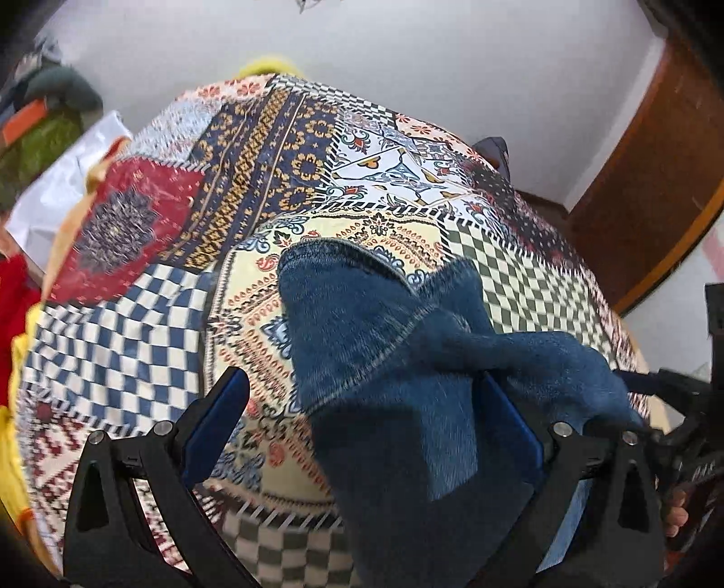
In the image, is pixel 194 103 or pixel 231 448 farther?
pixel 194 103

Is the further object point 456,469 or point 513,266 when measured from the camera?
point 513,266

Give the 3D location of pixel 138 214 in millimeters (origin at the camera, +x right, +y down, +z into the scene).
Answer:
(-254, -87, 230)

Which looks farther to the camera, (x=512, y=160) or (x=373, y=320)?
(x=512, y=160)

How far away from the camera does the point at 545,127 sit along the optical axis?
45.28 inches

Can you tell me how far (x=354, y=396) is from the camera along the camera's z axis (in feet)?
0.33

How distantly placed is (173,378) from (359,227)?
0.612 feet

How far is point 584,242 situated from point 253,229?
2142 mm

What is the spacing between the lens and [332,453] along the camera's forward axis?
10.1cm

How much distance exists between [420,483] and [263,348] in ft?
0.41

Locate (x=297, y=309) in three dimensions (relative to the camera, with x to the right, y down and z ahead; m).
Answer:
(-0.028, 0.008, 0.119)

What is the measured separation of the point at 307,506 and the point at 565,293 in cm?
34.9

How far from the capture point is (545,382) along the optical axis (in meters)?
0.09

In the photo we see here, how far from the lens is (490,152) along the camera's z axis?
115.5cm

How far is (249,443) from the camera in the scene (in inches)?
5.76

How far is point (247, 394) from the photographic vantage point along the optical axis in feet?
0.33

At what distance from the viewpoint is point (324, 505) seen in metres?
0.12

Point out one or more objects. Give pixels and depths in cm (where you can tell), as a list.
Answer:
- patchwork bedspread (253, 171): 28.3 cm
- brown wooden door (646, 166)
